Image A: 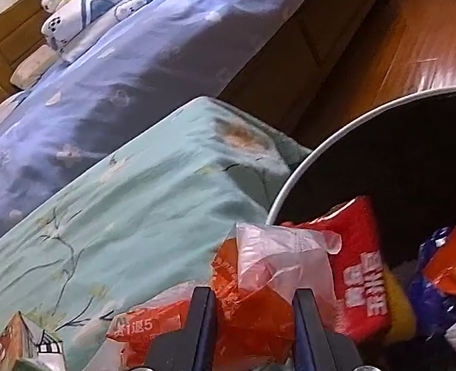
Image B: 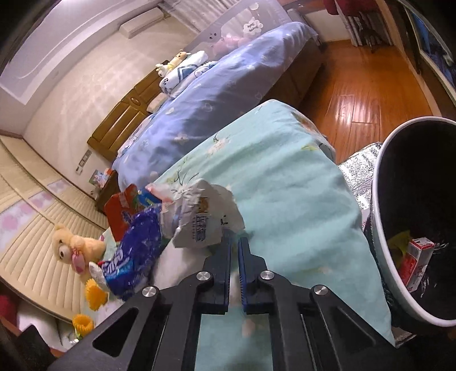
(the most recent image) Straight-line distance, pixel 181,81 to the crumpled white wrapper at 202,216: 1.68 meters.
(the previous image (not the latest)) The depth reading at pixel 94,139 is 0.68 meters.
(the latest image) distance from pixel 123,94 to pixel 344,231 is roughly 2.64 meters
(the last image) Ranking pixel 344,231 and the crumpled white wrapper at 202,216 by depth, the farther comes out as the crumpled white wrapper at 202,216.
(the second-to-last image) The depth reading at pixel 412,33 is 1.23 meters.
